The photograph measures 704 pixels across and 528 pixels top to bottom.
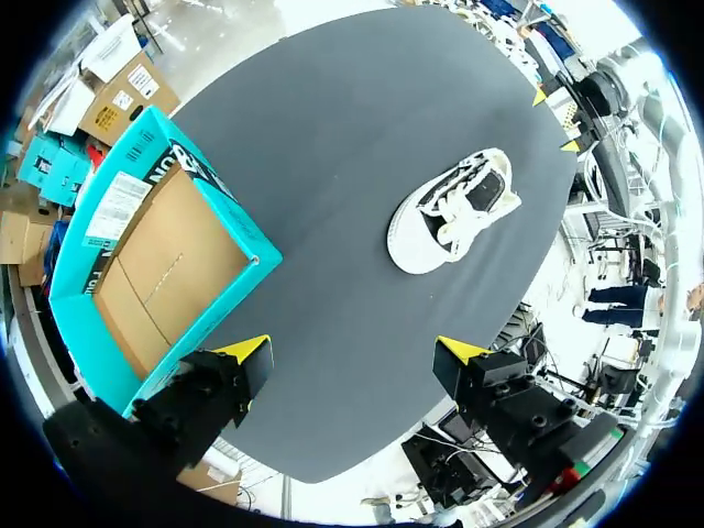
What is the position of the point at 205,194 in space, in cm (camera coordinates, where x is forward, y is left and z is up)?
(14.7, 11.4, 5.0)

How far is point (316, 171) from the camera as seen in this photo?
0.305m

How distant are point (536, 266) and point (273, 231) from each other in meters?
0.493

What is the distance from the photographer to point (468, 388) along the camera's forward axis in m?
0.072

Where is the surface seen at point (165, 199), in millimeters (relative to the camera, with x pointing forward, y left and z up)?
(259, 287, 90)

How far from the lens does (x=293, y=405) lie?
0.982 ft

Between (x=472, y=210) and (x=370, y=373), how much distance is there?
0.267 m

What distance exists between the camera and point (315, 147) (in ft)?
0.997

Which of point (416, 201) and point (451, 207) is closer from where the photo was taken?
point (451, 207)

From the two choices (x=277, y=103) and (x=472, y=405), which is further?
(x=277, y=103)

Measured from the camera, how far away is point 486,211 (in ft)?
0.877

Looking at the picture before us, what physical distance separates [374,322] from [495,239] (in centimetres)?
25.4

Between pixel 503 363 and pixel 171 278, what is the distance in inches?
15.00

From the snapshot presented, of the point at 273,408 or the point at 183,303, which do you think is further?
the point at 273,408

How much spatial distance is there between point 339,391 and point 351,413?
2.01 inches

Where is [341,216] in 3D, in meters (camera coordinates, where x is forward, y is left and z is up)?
(0.310, 0.017, 0.058)

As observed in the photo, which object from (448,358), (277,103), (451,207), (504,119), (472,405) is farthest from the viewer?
(504,119)

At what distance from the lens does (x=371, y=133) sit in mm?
317

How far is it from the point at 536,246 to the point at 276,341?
51.0cm

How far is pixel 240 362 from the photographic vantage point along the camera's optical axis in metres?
0.081

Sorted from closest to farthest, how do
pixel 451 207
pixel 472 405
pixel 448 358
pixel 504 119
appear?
pixel 472 405, pixel 448 358, pixel 451 207, pixel 504 119

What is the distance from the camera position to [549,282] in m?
1.361

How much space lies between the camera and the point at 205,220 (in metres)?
0.273
